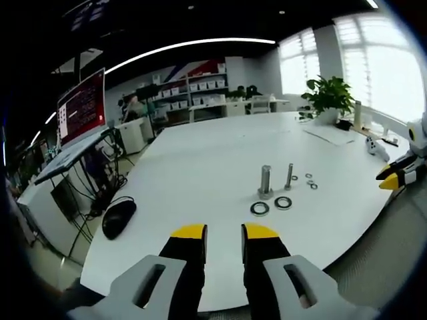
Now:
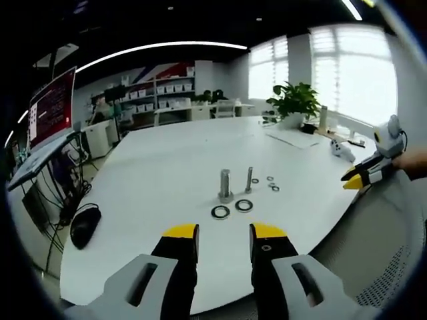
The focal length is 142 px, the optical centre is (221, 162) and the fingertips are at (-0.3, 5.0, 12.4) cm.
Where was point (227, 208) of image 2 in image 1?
[266, 205]
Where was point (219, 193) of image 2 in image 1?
[259, 189]
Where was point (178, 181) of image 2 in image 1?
[216, 176]
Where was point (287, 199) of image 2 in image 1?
[325, 197]
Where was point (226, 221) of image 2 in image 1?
[265, 217]
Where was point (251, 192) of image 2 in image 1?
[290, 189]
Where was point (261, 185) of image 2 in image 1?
[299, 182]
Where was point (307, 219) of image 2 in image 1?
[342, 218]
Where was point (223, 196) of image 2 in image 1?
[262, 192]
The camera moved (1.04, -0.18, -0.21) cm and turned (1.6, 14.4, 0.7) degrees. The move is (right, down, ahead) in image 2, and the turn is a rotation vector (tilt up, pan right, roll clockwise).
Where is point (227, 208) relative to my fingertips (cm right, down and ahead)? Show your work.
Match in image 1: (266, 205)
Lens distortion: small
Corrected for the turn = (266, 205) rotated by (-1.6, -14.4, -0.7) degrees = (230, 207)
Shift in x = 230 − 227 = 3 px, too small to triangulate
Depth by eye ≈ 26.9 cm
Right of the camera ≈ 1.1 cm
Down from the camera ≈ 9.1 cm
Offset = (right, down, depth) − fingertips = (1.1, 9.1, 26.9) − (-0.3, 5.0, 12.4) = (1.4, 4.1, 14.5) cm
Would the fingertips close on that exact spot? no
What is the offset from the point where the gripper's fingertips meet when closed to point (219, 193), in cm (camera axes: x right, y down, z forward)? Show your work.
Match in image 1: (259, 189)
Lens distortion: small
Corrected for the turn = (259, 189) rotated by (-1.6, -14.4, -0.7) degrees = (223, 192)
Shift in x = 223 − 219 = 4 px, too small to triangulate
Depth by eye ≈ 28.9 cm
Right of the camera ≈ -0.6 cm
Down from the camera ≈ 6.4 cm
Offset = (right, down, depth) − fingertips = (-0.6, 6.4, 28.9) − (-0.3, 5.0, 12.4) = (-0.3, 1.4, 16.5) cm
Would the fingertips close on that exact spot? no
